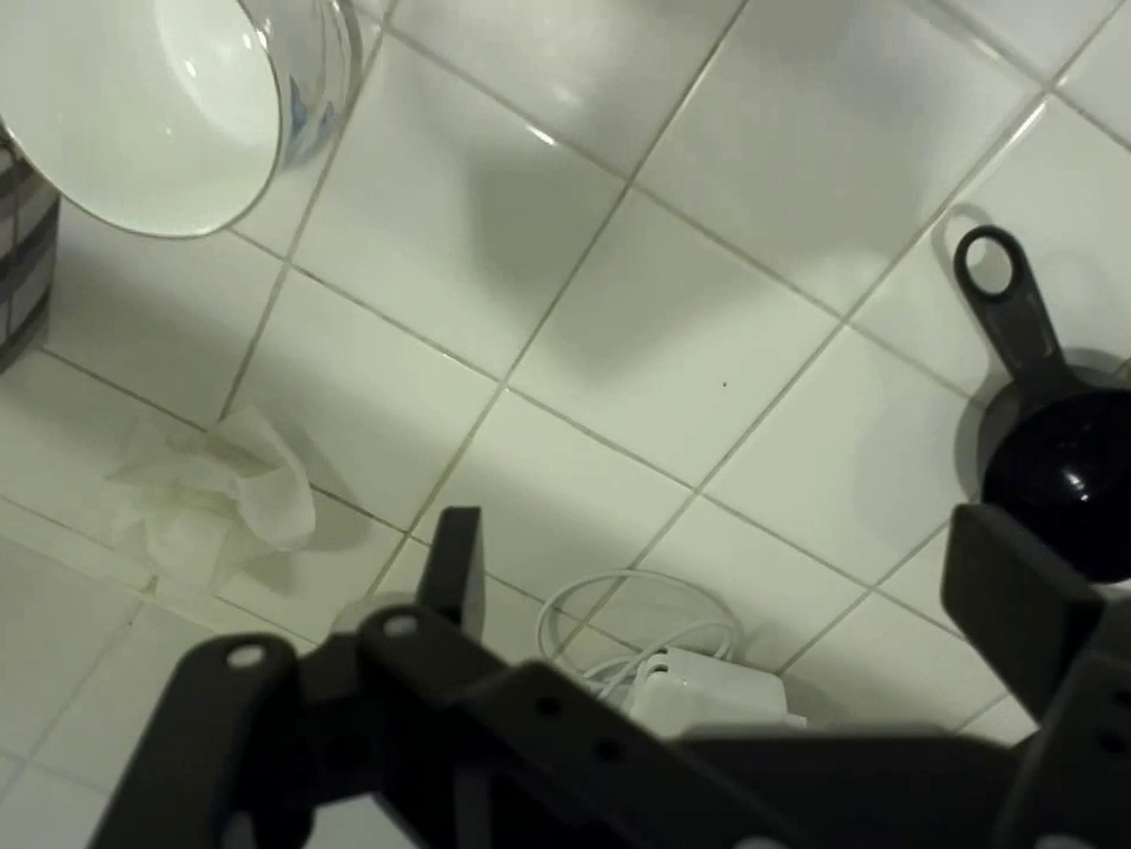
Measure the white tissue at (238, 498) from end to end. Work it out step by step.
True span ≈ 10.1 cm
Endpoints: (112, 518), (309, 487)
Span in pixels = sqrt((309 - 112)^2 + (518 - 487)^2) = 199 px
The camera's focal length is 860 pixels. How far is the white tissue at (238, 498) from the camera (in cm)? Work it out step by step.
Distance = focal length * true span / span in pixels = 860 * 10.1 / 199 = 43.6 cm
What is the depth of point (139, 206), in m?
0.274
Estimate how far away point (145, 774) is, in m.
0.088
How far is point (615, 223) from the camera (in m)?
0.364
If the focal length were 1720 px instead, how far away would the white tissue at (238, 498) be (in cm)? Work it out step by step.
Distance = focal length * true span / span in pixels = 1720 * 10.1 / 199 = 87.3 cm
